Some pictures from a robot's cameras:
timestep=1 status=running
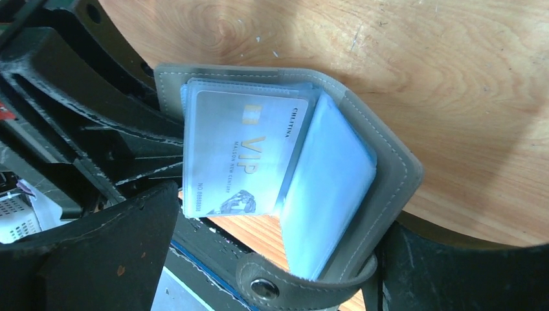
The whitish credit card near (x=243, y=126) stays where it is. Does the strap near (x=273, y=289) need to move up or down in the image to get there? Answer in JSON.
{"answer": "up"}

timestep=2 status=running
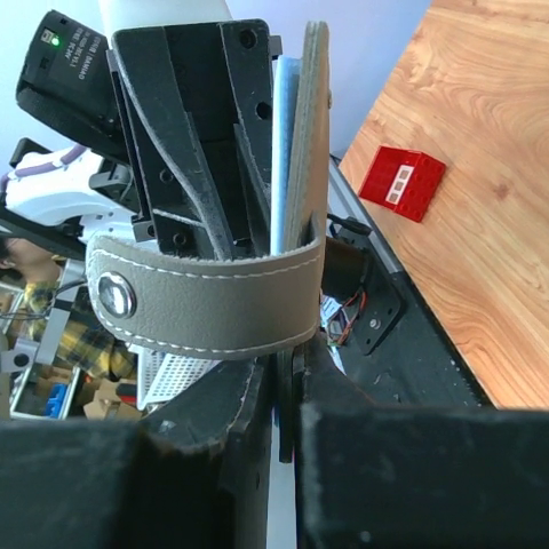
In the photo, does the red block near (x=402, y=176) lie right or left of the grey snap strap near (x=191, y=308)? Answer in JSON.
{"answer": "right"}

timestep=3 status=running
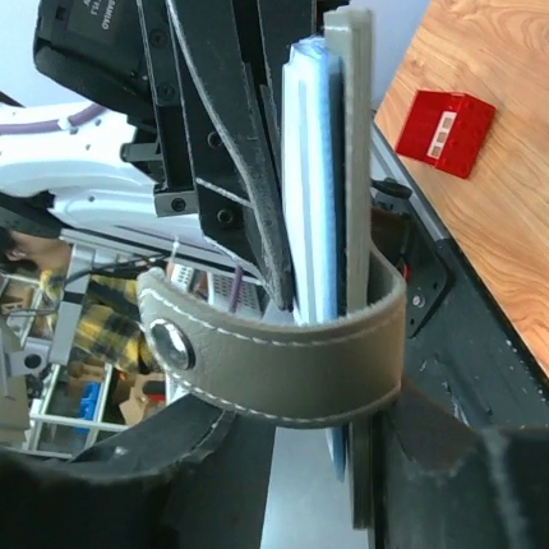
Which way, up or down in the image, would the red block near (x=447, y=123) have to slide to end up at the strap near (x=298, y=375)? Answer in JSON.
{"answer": "down"}

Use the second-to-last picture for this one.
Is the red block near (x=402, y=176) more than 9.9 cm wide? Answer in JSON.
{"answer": false}

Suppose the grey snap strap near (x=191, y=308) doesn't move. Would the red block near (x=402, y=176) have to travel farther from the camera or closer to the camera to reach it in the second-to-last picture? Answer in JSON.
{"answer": "closer"}

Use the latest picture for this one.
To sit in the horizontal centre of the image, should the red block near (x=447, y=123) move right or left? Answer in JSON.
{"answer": "left"}

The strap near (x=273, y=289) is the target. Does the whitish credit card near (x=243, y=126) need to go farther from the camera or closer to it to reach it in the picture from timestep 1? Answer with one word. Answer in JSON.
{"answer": "closer"}

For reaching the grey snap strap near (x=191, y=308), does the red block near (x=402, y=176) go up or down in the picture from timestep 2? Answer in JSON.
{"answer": "down"}

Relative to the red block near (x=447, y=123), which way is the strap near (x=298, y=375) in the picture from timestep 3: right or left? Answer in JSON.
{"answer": "left"}

